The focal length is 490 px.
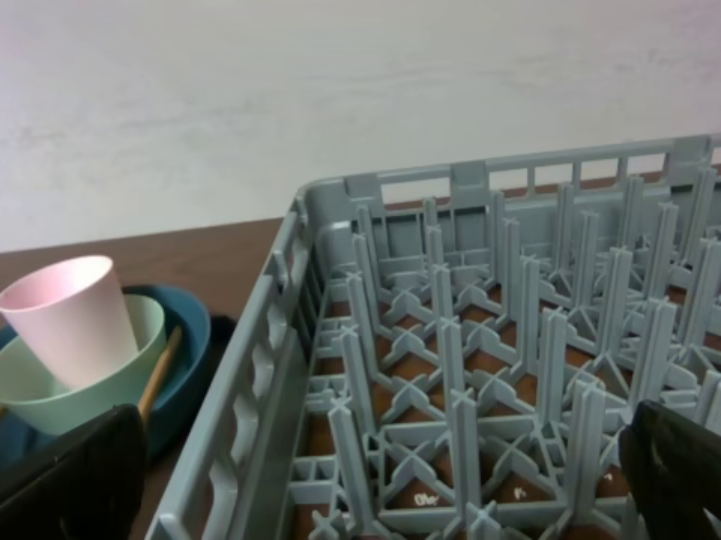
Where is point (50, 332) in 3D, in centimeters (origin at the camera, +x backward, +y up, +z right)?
(-32.5, -4.1, -20.3)

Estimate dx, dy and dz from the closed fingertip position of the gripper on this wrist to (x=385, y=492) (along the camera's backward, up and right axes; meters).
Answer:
(-0.165, -0.085, 0.010)

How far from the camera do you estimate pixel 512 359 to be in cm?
33.3

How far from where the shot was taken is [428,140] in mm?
562

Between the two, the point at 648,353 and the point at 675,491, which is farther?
the point at 648,353

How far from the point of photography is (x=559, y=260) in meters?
0.408

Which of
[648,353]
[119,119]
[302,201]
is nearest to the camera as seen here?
[648,353]

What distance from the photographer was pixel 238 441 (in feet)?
0.769

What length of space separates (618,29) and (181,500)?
1.874ft

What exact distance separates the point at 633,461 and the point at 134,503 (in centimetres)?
9.6

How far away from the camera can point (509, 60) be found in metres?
0.516

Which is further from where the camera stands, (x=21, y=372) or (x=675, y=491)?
(x=21, y=372)

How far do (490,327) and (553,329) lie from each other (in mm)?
120

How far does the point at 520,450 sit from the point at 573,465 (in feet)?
0.135

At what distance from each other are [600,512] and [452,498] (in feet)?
0.233

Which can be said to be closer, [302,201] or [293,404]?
[293,404]

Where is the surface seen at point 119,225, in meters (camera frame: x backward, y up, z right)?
(-0.637, 0.057, -0.310)

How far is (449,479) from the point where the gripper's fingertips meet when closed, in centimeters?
19.3

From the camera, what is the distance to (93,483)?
0.080 m

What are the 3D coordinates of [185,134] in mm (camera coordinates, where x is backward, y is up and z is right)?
(-574, 159, -204)

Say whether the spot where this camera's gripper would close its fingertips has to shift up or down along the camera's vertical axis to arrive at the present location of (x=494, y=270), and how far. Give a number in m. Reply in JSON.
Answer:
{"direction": "up", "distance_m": 0.034}

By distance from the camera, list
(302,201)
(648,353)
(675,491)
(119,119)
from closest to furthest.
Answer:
1. (675,491)
2. (648,353)
3. (302,201)
4. (119,119)

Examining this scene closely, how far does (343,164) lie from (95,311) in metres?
0.333

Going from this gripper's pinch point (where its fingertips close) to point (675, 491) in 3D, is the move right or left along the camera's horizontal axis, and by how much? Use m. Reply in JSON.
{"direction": "right", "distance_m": 0.049}

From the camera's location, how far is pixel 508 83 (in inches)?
20.76

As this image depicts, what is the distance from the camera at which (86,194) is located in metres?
0.618

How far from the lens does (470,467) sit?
223 millimetres
